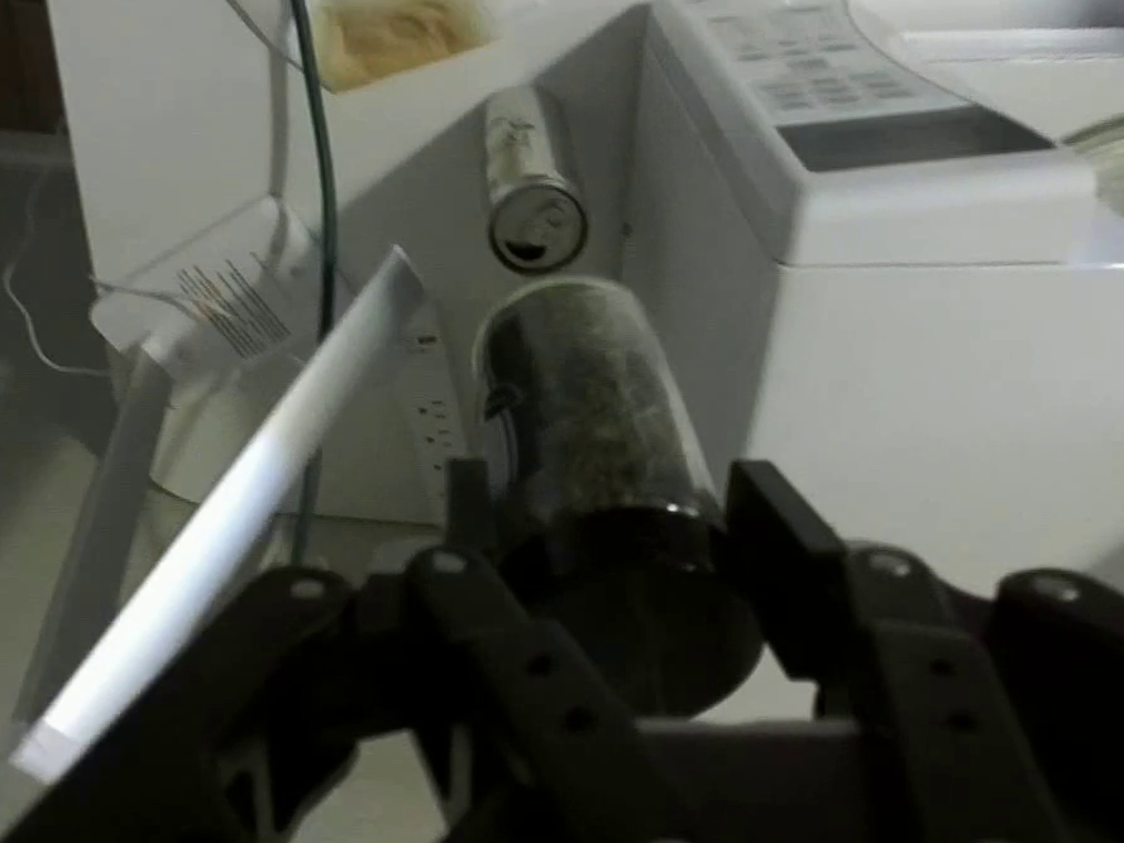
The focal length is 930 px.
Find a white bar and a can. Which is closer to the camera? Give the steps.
White bar: pixel (156, 622), depth ≈ 42.0 cm
Can: pixel (532, 192), depth ≈ 47.7 cm
Compare the depths: 42.0 < 47.7
Answer: white bar
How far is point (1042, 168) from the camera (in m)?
0.311
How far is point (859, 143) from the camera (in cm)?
34.2
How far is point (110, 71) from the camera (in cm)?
59.3
